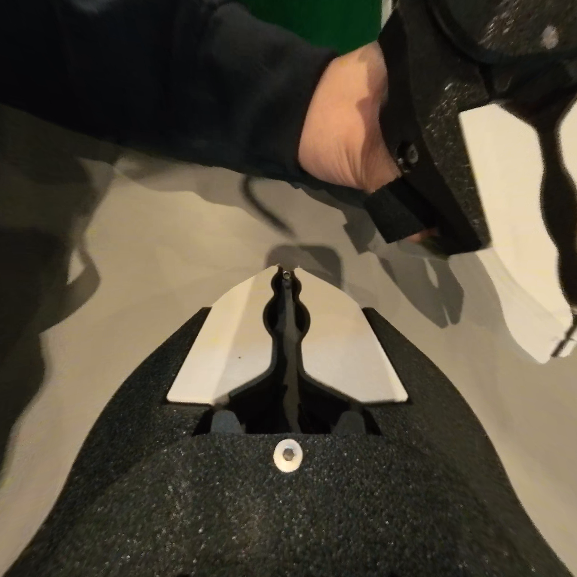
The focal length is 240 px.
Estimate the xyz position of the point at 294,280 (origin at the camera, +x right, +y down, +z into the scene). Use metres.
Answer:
(0.003, -0.004, 0.119)

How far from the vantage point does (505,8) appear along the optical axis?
0.07 meters

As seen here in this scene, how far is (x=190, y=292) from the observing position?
5.52 inches

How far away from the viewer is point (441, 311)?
16.0 centimetres

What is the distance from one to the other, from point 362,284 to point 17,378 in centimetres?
18.8

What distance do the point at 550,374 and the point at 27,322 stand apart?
30.7 cm

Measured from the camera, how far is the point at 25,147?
0.15 m

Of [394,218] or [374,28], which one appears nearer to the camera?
[394,218]

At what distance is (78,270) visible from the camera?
135 mm

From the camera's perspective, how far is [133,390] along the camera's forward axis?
64 millimetres

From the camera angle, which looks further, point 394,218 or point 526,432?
point 526,432

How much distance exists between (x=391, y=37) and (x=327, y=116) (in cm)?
4.1

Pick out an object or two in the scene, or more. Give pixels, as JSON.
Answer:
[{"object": "small silver nut", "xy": [286, 275]}]

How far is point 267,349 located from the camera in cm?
7.7

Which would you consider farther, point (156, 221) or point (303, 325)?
point (156, 221)

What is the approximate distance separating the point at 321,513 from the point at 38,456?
14.2cm

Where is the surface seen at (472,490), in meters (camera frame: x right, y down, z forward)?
(0.036, 0.039, 0.047)

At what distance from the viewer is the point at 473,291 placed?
0.09 metres
